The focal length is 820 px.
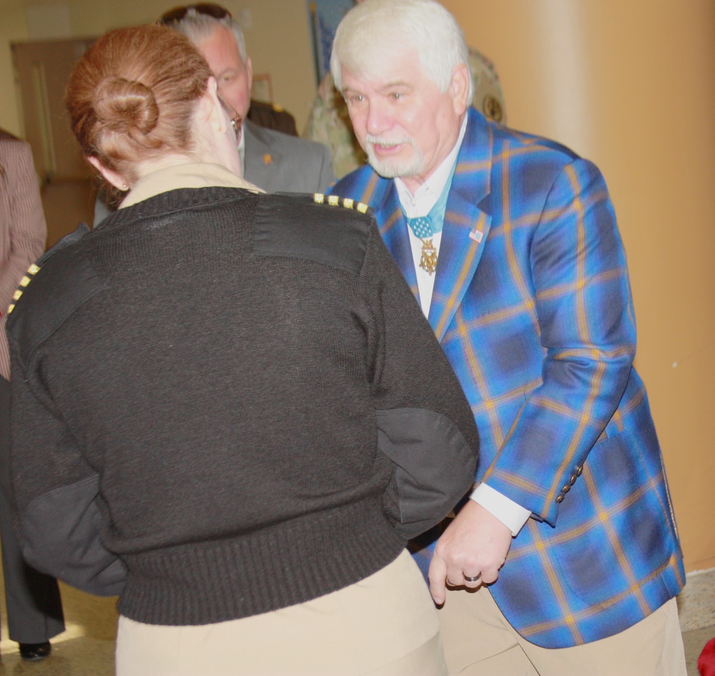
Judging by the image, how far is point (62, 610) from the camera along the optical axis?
11.0 ft

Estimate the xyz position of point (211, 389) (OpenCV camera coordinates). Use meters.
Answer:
(-0.19, 0.07, 1.07)

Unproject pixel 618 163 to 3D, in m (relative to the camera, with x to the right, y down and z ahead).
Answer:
(0.86, -0.57, 2.71)

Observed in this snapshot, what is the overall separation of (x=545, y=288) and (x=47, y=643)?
107 inches

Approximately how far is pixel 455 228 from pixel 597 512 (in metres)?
0.59

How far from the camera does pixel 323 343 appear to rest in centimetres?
109

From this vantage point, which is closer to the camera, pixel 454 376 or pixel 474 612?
pixel 454 376

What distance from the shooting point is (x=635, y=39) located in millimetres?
2637

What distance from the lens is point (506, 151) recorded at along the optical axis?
1.55m

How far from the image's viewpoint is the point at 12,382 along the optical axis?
3.83 feet

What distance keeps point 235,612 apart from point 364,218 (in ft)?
1.88

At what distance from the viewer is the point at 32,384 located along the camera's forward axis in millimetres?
1140

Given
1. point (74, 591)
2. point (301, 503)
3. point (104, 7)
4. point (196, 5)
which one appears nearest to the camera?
point (301, 503)

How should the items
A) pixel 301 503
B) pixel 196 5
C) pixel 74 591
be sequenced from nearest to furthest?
pixel 301 503 < pixel 196 5 < pixel 74 591

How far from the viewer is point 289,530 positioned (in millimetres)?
1112

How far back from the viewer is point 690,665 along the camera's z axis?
2.66 m

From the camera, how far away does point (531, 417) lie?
1.45 metres

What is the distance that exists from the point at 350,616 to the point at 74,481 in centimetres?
44

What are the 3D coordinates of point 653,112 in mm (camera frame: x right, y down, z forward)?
(977, -742, 2707)

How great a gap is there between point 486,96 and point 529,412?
4.72ft

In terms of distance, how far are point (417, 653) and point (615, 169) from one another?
199cm

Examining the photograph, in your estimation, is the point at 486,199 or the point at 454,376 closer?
the point at 454,376
